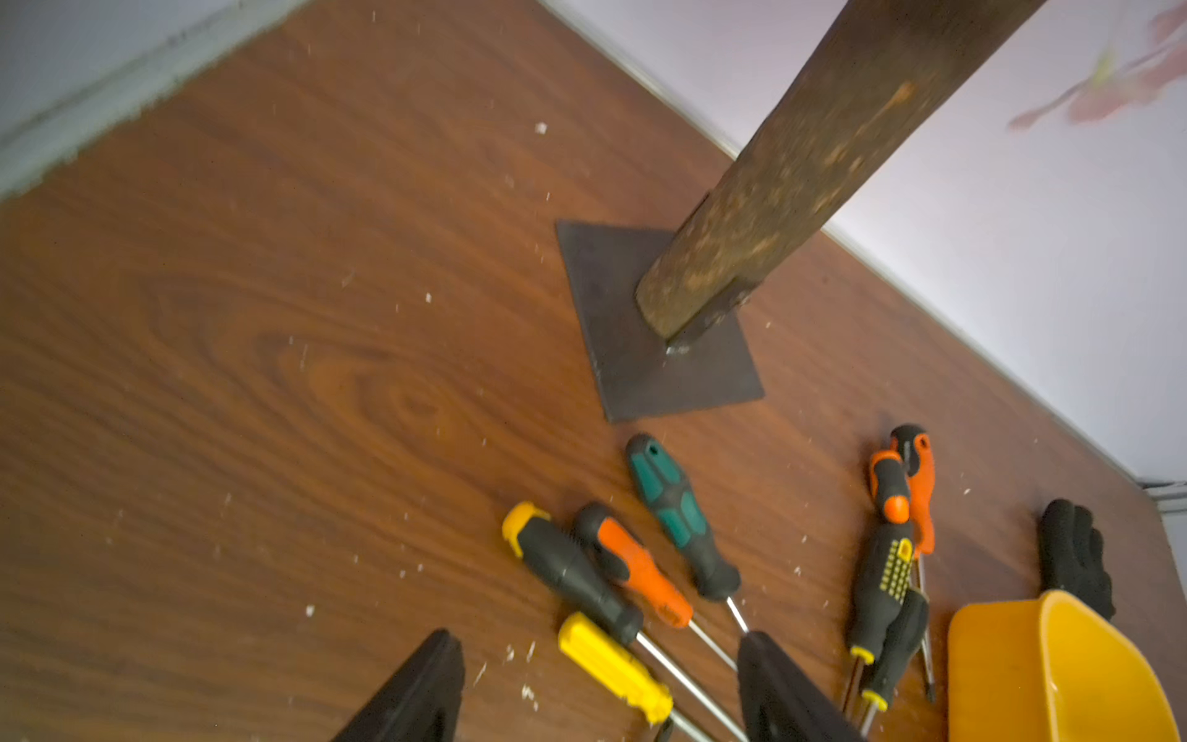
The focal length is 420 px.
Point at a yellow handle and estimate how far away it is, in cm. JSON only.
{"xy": [609, 668], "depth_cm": 21.0}
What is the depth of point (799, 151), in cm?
18.9
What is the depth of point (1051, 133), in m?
0.358
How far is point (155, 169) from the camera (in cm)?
21.7
